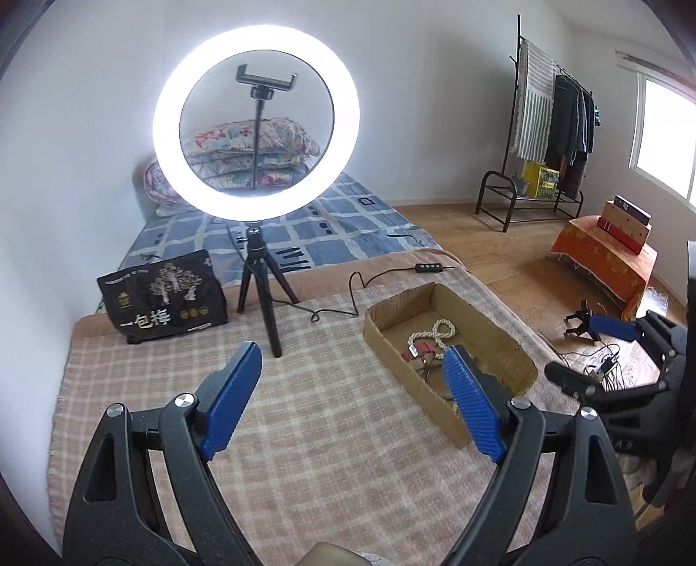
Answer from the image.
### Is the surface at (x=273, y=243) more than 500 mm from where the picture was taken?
yep

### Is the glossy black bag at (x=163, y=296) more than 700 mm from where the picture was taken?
nope

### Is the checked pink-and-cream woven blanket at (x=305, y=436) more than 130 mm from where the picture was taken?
yep

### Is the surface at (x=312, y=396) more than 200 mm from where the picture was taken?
yep

